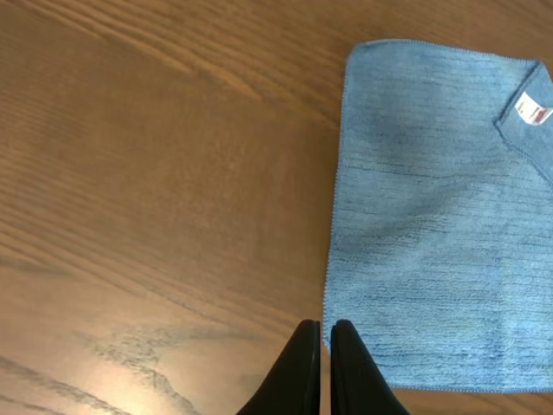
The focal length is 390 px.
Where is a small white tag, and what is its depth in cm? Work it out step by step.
Pixel: (534, 114)
Edges: (516, 103), (546, 118)
Size in pixels = √((546 - 516)² + (118 - 103)²) = 34 px
Real size ≈ 3.4 cm
Depth = focal length × real size / size in pixels = 390 × 3.4 / 34 = 39.0 cm
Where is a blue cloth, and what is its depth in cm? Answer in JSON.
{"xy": [483, 283], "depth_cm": 33.1}
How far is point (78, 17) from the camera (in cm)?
31.7
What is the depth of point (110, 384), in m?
0.269
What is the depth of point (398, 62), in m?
0.360
